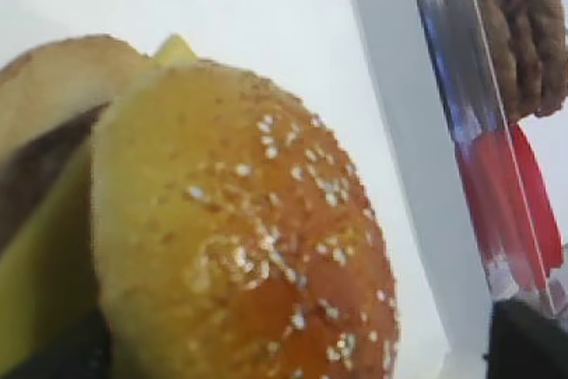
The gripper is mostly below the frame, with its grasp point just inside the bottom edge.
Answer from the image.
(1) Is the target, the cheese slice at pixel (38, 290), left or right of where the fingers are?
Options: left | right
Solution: left
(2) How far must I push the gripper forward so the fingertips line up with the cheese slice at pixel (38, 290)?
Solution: 0.5 in
